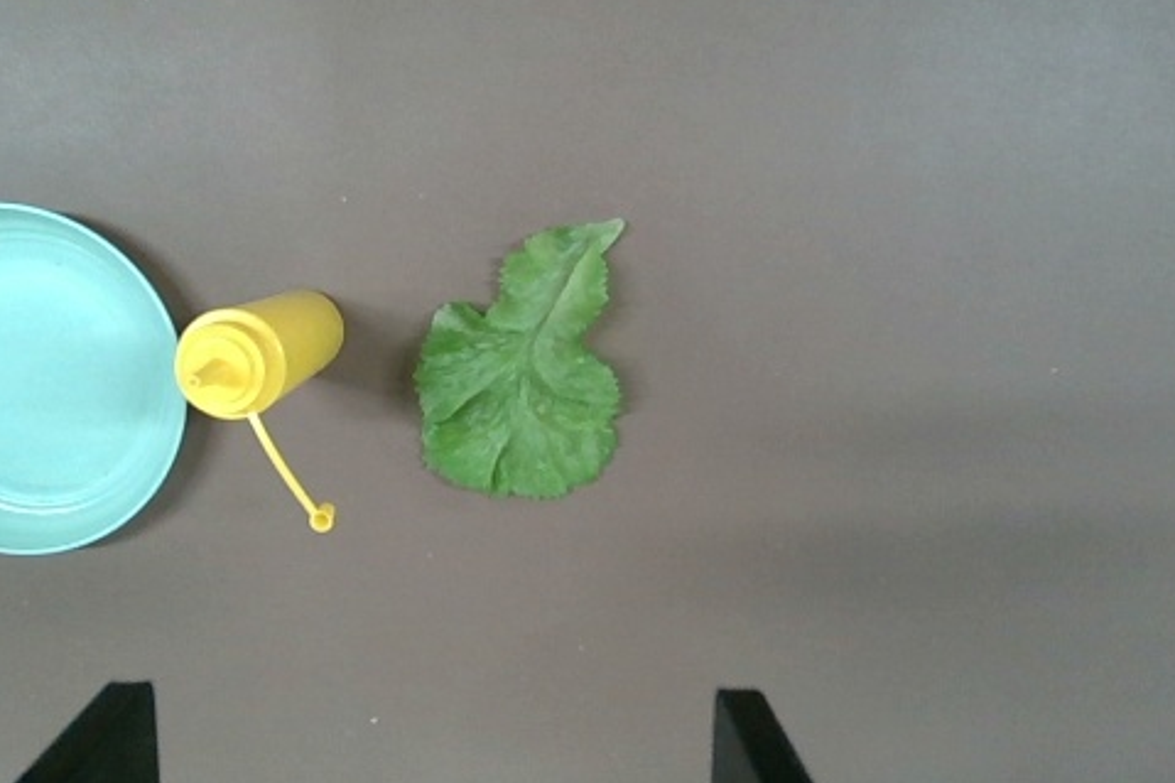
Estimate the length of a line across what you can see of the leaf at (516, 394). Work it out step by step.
Real span ~ 14.0 cm
Edges: (514, 494), (521, 248)
Span in the image = sqrt((521 - 514)**2 + (494 - 248)**2) = 246 px
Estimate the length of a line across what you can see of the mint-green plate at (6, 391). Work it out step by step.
Real span ~ 19.7 cm
Edges: (9, 204), (9, 553)
Span in the image = 553 - 204 = 349 px
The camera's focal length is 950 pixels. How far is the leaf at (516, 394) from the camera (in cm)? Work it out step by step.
Distance = focal length * real span / span in the image = 950 * 14.0 / 246 = 54.1 cm
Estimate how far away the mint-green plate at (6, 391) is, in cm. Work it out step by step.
Distance = focal length * real span / span in the image = 950 * 19.7 / 349 = 53.6 cm
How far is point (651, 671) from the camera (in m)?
0.569
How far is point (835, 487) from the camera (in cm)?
54.7
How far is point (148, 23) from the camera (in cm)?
51.4
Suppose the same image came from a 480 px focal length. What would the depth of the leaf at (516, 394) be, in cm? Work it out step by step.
Distance = focal length * real span / span in the image = 480 * 14.0 / 246 = 27.3 cm
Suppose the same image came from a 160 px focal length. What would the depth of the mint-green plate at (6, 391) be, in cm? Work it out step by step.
Distance = focal length * real span / span in the image = 160 * 19.7 / 349 = 9.0 cm
